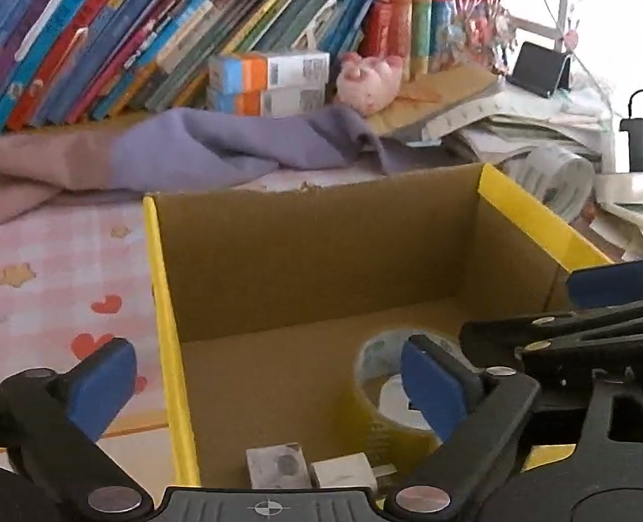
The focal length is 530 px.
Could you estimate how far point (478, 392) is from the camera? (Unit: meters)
Roughly 0.107 meters from the viewpoint.
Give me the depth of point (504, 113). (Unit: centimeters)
Approximately 56.9 centimeters.
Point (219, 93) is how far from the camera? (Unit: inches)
About 23.7 inches.
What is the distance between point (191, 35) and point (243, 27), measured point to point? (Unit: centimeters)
Somewhere around 6.7 centimeters.
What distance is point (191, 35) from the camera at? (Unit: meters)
It's about 0.609 meters away.
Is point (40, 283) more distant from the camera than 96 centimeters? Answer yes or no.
No
